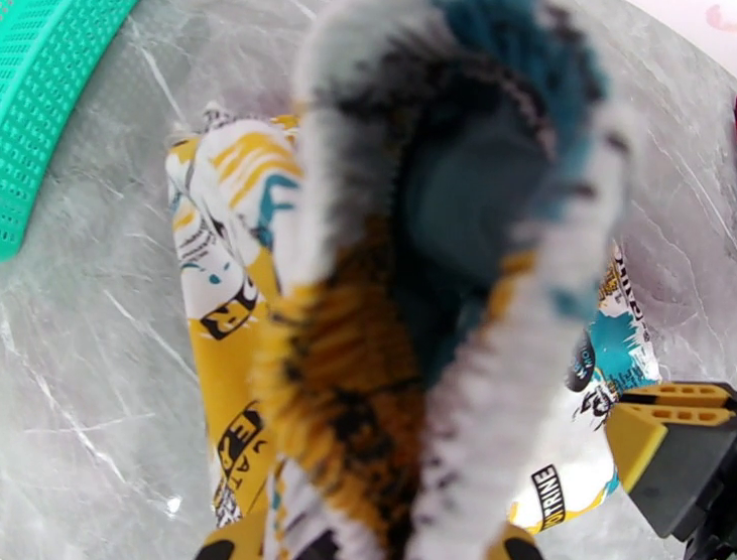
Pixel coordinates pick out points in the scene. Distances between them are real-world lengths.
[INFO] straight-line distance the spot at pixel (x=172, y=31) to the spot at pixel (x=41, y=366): 28 centimetres
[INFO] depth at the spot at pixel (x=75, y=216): 25 centimetres
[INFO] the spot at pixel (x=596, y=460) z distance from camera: 26 centimetres
